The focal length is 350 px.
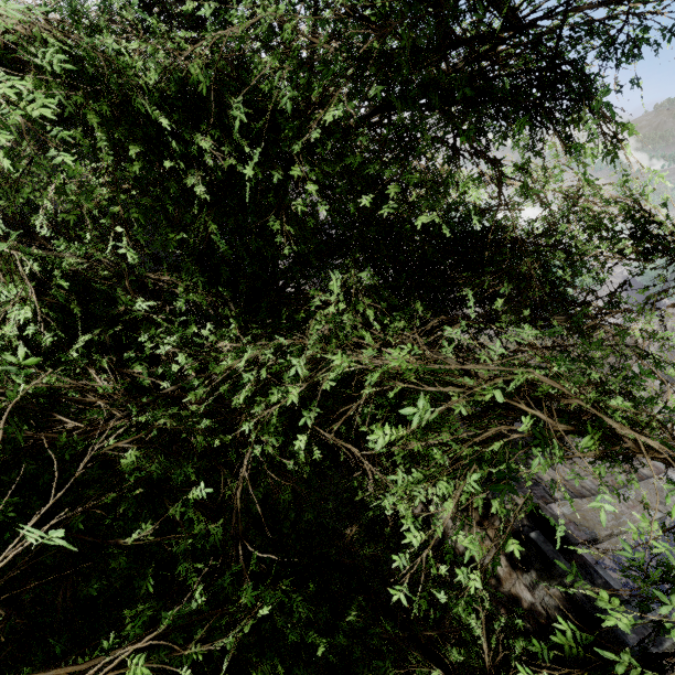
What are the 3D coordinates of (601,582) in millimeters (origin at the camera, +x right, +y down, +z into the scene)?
(3347, 3111, 4499)

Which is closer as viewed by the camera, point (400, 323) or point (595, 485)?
point (400, 323)

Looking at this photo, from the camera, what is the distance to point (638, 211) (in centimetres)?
397

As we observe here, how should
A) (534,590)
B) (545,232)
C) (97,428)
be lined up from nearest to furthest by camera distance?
(97,428)
(534,590)
(545,232)

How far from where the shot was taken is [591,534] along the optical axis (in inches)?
431

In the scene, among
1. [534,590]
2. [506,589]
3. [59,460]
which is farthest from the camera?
[506,589]

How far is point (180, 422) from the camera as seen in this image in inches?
119

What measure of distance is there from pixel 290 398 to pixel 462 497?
1.25 m

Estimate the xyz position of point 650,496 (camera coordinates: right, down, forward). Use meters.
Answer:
(11.79, 6.01, 13.37)

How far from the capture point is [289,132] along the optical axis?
73.6 inches

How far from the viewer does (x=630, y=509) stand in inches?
496

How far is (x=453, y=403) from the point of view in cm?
173

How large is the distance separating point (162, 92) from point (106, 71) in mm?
445

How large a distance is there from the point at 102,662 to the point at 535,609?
17.6 feet

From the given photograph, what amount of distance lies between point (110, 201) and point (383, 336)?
4323mm

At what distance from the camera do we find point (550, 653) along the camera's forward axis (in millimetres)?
1627

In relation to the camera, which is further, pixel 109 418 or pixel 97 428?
pixel 109 418

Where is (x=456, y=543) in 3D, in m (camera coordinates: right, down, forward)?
(1.99, 3.45, 5.95)

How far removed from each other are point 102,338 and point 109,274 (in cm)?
100

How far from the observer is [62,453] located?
2410mm

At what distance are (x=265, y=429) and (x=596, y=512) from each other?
13826mm

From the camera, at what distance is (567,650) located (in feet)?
5.25

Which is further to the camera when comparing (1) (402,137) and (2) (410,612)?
(2) (410,612)
